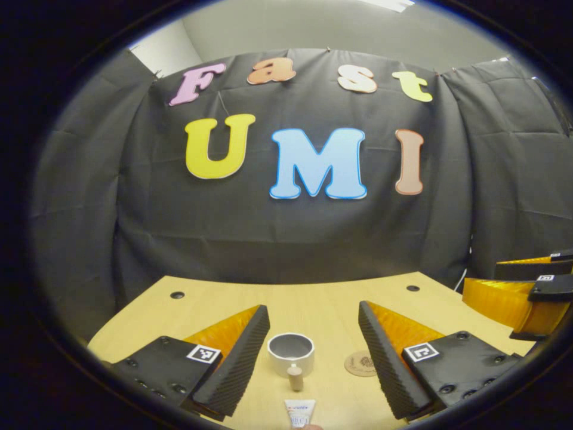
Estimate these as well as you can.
Q1. If you stretched a string from the short white cup near (x=291, y=353) straight to the surface at (x=440, y=138), how long would it be?
A1. Roughly 1.019 m

Q2. If you stretched a string from the surface at (x=278, y=159) straight to the surface at (x=407, y=172), how long would it be?
A2. Roughly 0.527 m

Q3. If you stretched a string from the surface at (x=469, y=201) straight to the surface at (x=370, y=258), how long would it be?
A3. Roughly 0.574 m

Q4. If you stretched a string from the surface at (x=205, y=199) straight to the surface at (x=281, y=140), how long would it be?
A4. Roughly 0.399 m

Q5. What depth would a depth sensor at the camera report for the short white cup near (x=291, y=353)?
A5. Roughly 0.285 m

Q6. Give the depth of the surface at (x=370, y=258) relative to the camera.
A6. Roughly 0.715 m

Q7. Checking: how far is the surface at (x=440, y=138) from my camera right now?
A7. Roughly 0.579 m

Q8. I want to know how far the surface at (x=407, y=172) is from the camera.
A8. Roughly 0.655 m

